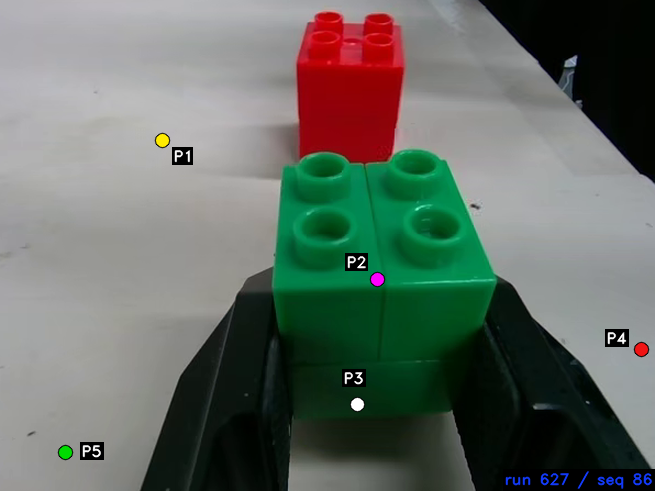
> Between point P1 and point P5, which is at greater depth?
point P1
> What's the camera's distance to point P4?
approximately 97 millimeters
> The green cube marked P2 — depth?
approximately 65 millimeters
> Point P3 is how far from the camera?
approximately 82 millimeters
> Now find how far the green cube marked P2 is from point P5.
approximately 68 millimeters
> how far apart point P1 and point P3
approximately 116 millimeters
